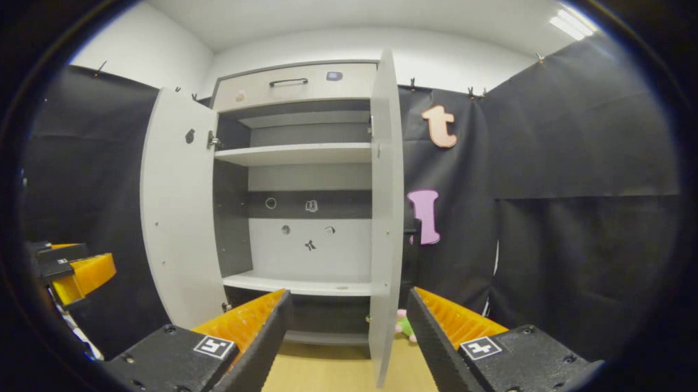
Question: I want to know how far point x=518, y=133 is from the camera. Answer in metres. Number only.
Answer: 0.855

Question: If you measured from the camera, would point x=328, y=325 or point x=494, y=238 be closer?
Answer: point x=328, y=325

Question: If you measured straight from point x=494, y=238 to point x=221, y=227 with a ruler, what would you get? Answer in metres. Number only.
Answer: 1.346

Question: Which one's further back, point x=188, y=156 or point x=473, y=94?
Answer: point x=473, y=94

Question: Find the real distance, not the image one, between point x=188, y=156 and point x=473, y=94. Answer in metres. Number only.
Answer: 1.541

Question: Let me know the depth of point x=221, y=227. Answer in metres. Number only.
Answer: 0.643

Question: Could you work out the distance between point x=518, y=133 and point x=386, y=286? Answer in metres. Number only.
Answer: 1.104

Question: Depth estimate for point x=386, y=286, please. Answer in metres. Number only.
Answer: 0.343

